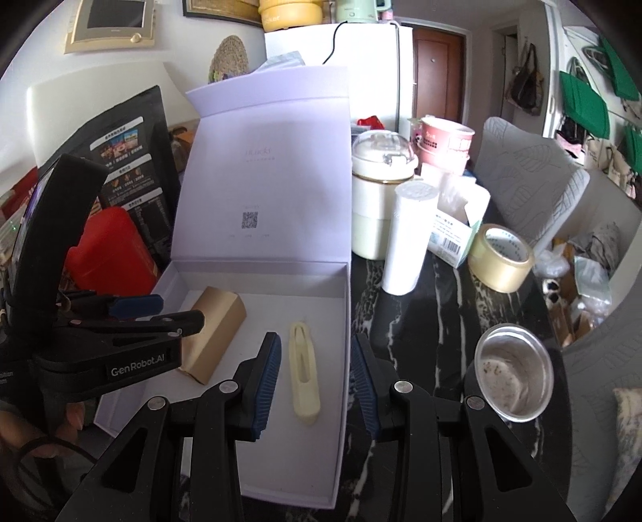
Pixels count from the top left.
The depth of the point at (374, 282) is 0.311 m.
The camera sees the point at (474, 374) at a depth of 0.171 m.
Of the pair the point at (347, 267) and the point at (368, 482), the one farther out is the point at (347, 267).
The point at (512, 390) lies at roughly 0.178 m from the camera.
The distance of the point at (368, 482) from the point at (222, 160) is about 0.383 m.
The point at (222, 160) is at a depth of 0.279 m.
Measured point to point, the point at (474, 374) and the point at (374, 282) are 0.172 m apart.
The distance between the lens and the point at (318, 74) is 0.232 m.
